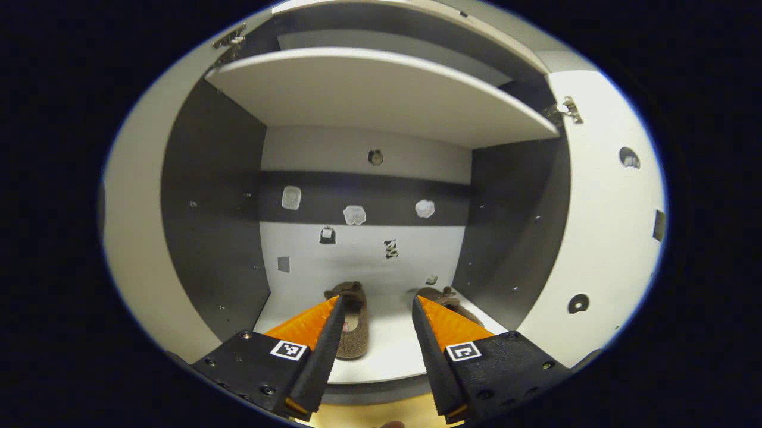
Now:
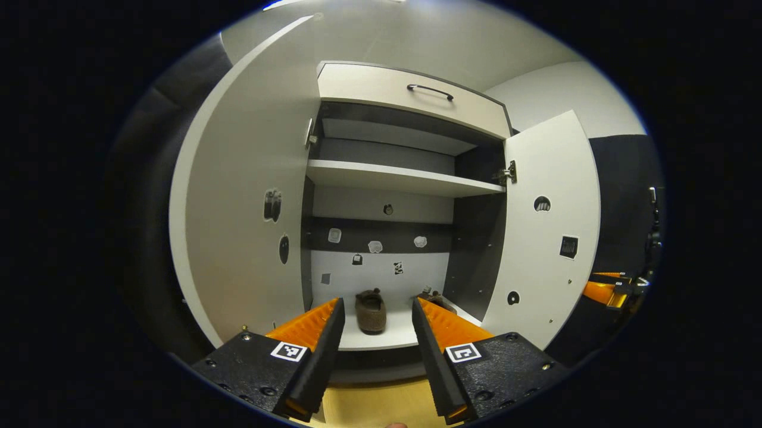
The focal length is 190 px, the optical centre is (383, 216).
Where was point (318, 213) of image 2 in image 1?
[269, 165]
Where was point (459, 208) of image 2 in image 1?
[480, 163]
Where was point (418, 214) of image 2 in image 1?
[420, 167]
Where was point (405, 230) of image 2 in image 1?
[402, 190]
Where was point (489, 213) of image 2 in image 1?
[534, 168]
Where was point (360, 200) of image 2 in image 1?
[332, 142]
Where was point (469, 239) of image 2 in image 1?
[500, 208]
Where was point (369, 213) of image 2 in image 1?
[347, 163]
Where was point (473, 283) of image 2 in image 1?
[504, 275]
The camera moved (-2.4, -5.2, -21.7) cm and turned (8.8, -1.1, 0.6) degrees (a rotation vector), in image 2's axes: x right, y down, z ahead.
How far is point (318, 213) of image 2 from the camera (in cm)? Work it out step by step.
In image 1: (269, 165)
Lens distortion: too large to triangulate
Estimated depth ≈ 54.5 cm
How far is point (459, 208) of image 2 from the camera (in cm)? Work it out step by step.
In image 1: (480, 163)
Lens distortion: too large to triangulate
Estimated depth ≈ 61.5 cm
